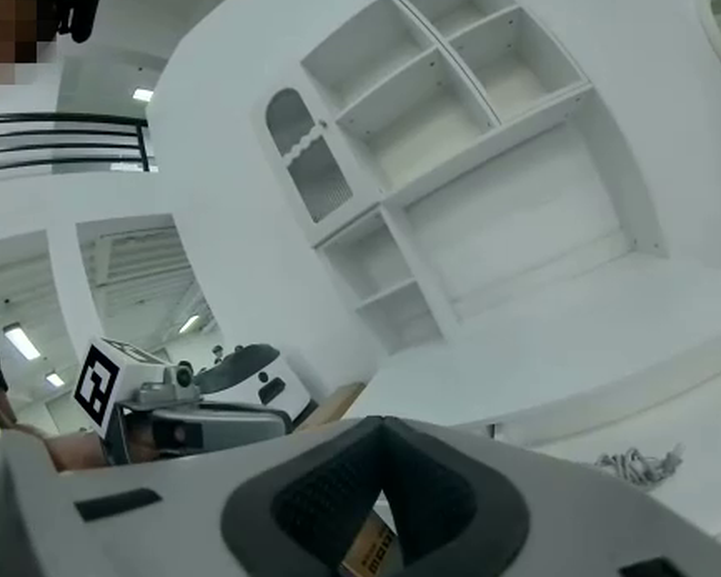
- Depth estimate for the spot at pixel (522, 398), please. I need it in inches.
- 14.6 in
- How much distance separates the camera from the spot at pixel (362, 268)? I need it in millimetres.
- 1045 mm
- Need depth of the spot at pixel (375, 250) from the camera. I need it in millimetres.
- 1037 mm
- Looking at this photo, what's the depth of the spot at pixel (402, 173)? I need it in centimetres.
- 90.4 cm
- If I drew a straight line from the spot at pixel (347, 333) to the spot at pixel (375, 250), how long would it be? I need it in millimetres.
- 431 mm
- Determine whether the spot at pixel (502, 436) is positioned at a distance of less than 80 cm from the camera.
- yes
